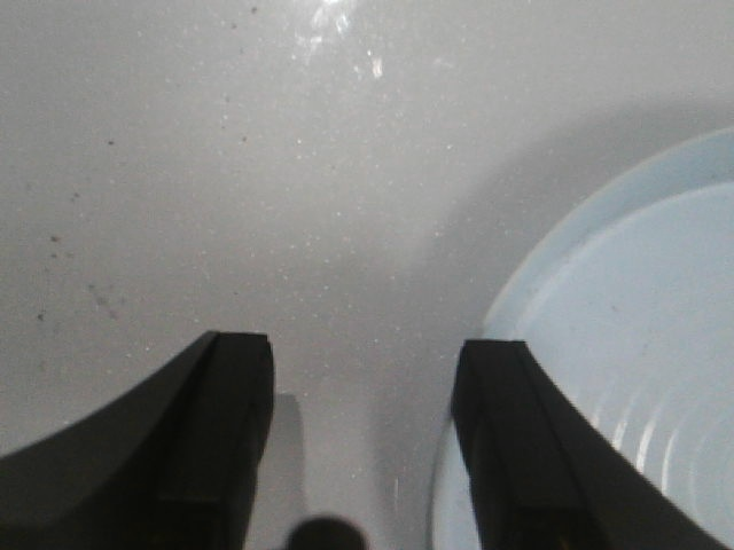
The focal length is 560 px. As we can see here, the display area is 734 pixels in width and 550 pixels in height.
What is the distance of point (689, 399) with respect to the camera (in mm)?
150

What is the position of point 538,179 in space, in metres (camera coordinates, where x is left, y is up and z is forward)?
(-0.047, 0.019, 0.154)

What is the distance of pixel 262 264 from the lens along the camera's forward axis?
5.97 inches

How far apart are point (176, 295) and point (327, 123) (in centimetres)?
6.2

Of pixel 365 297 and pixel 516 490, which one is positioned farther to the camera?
pixel 365 297

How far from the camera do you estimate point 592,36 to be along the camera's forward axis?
158 mm

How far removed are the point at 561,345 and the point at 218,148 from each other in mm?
106

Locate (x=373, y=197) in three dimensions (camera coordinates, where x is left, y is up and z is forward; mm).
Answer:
(-1, 14, 153)

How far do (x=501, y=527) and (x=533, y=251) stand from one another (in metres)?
0.088

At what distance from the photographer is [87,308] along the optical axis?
0.150 meters

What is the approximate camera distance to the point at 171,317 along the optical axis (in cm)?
15.0

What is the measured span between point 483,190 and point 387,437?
7.1cm

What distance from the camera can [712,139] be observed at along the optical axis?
15.3 centimetres

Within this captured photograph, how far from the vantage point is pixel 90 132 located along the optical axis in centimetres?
15.4

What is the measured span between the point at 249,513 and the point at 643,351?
111 mm

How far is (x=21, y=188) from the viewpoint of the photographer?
0.501 ft

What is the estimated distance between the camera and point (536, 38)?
0.516 feet

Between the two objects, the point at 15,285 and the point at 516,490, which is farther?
the point at 15,285

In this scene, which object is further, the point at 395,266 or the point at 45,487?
the point at 395,266

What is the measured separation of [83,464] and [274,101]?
0.109 m

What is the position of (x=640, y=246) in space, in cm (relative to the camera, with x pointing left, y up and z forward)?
(-7.3, 0.1, 15.2)
